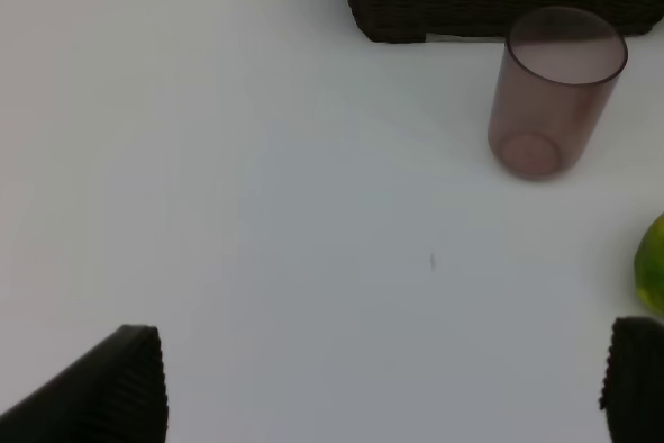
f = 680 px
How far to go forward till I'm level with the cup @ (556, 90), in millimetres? approx. 256 mm
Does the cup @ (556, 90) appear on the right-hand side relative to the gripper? yes
